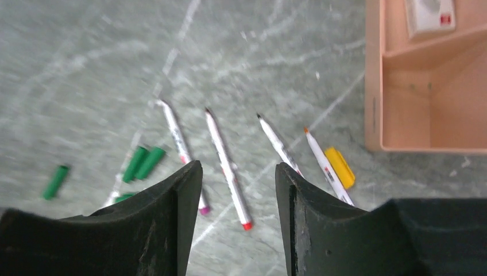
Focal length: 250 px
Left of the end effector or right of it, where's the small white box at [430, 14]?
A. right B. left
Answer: A.
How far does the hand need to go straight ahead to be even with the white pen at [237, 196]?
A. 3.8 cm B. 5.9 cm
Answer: A.
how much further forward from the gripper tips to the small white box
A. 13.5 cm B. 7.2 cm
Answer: A.
